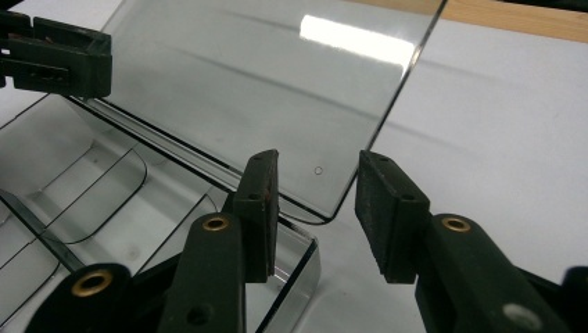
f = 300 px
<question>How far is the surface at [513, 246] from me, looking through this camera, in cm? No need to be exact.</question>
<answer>approximately 13 cm</answer>
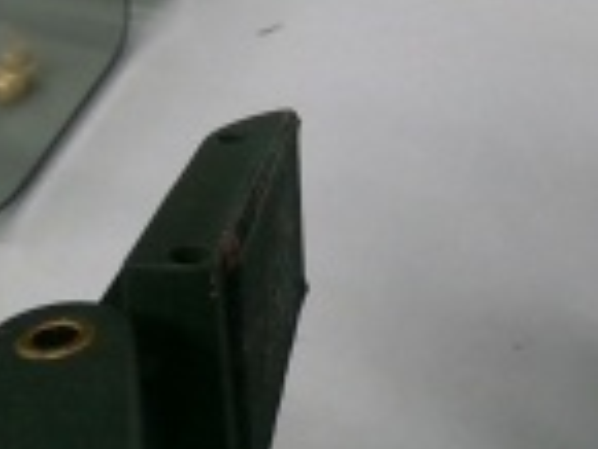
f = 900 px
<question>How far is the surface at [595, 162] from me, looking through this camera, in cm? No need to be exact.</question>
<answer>approximately 14 cm</answer>
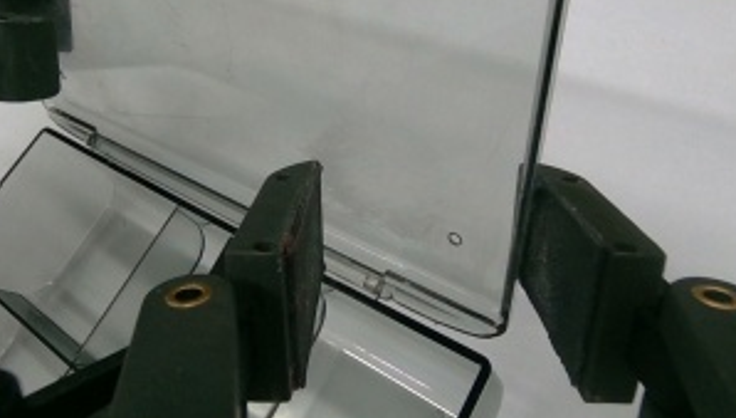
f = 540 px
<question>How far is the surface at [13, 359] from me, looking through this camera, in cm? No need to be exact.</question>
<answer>approximately 22 cm</answer>
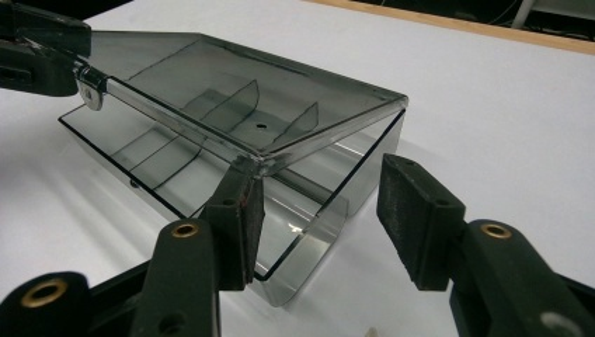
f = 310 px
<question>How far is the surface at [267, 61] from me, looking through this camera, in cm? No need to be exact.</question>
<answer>approximately 21 cm</answer>
